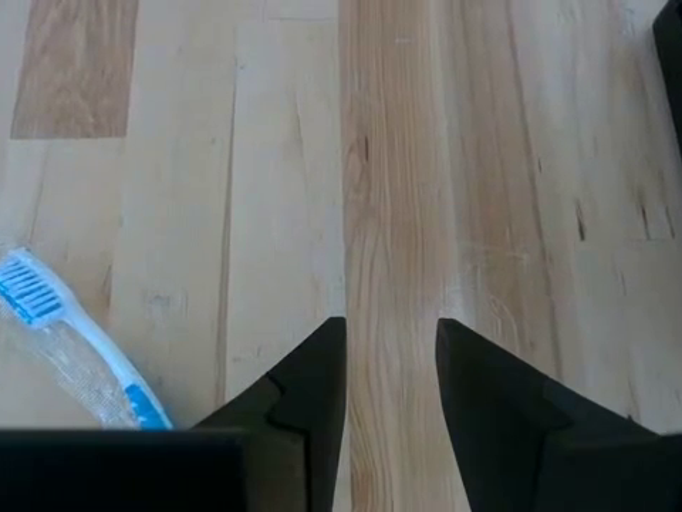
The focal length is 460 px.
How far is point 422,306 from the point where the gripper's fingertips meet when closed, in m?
0.065

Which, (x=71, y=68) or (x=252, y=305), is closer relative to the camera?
(x=252, y=305)

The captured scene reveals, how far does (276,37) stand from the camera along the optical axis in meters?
0.198

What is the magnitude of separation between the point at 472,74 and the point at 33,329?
19.3 centimetres

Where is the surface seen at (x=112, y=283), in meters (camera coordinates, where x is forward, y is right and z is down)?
(0.172, -0.085, 0.010)

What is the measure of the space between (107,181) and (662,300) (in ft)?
0.721

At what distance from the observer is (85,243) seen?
0.176 metres

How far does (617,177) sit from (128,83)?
20.5 cm

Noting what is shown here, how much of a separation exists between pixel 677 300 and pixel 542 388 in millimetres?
143

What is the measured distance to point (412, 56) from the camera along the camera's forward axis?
0.646 ft

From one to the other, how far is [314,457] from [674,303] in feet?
0.560

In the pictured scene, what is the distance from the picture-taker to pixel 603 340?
0.555 feet

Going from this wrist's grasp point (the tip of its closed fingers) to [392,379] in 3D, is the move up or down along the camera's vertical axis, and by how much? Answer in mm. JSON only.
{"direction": "down", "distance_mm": 25}

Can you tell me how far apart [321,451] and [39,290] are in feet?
0.441

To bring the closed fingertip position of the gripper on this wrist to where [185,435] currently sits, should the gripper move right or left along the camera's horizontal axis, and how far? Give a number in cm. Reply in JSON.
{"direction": "left", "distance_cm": 2.4}

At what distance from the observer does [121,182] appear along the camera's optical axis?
182 millimetres

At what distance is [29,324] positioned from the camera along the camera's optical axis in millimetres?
154

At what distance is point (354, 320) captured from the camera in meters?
0.170

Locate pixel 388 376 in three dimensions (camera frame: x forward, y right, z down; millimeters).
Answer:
(165, 17, 43)

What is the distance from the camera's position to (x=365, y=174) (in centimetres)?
18.4

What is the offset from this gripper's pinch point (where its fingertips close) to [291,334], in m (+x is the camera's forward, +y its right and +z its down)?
(0.060, -0.030, 0.010)

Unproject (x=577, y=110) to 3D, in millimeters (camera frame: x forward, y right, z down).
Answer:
(192, 100, -61)

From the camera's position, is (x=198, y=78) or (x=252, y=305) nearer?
(x=252, y=305)

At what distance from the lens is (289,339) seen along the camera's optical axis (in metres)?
0.168

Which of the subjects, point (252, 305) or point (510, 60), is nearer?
point (252, 305)
